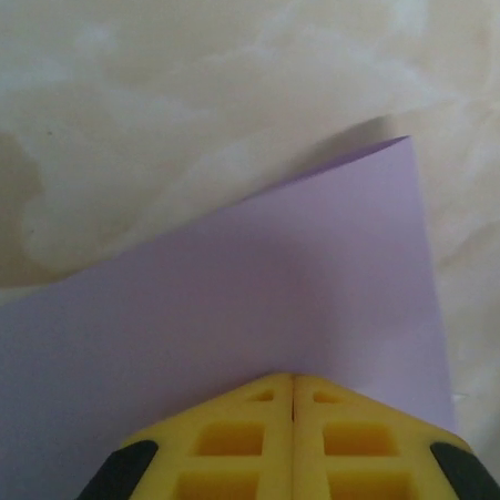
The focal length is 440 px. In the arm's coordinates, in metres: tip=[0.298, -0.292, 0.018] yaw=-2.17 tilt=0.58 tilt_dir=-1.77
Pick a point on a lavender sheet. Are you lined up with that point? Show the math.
Lavender sheet: pixel (276, 289)
Spot straight below the gripper: (288, 392)
Gap right in the image ≈ -0.004 m
Gap up in the image ≈ 0.025 m
Image right, in the arm's axes = (cos(yaw), sin(yaw)) = (cos(-2.17), sin(-2.17)) = (-0.564, -0.826)
Image up, in the arm's axes = (-sin(yaw), cos(yaw)) = (0.826, -0.564)
Move = gap right * image right + gap up * image up = -0.004 * (-0.564, -0.826) + 0.025 * (0.826, -0.564) = (0.023, -0.011) m
Goal = tip + move = (0.298, -0.292) + (0.023, -0.011) = (0.321, -0.303) m
Distance to move = sqrt(0.023^2 + (-0.011)^2) = 0.025 m
Lined up (within 0.02 m)? 0.025 >= 0.02, so no
